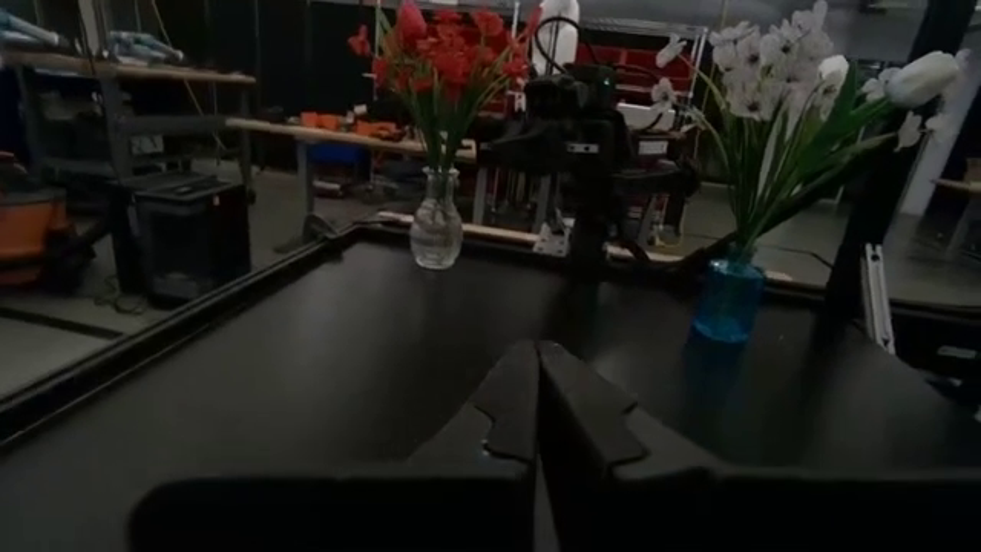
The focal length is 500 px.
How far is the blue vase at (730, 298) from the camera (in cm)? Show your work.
Physical span ~ 10.4 cm
Endpoints: (718, 341), (743, 254)
Apparent span = sqrt((743 - 718)**2 + (341 - 254)**2) = 91 px
Depth = focal length * physical span / apparent span = 500 * 10.4 / 91 = 57.1 cm
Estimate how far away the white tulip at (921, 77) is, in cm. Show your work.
Physical span ~ 3.2 cm
Endpoints: (913, 63), (933, 98)
Apparent span = sqrt((933 - 913)**2 + (98 - 63)**2) = 40 px
Depth = focal length * physical span / apparent span = 500 * 3.2 / 40 = 40.0 cm
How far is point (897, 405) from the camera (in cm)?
47.5
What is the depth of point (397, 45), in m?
0.602
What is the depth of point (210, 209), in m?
2.212
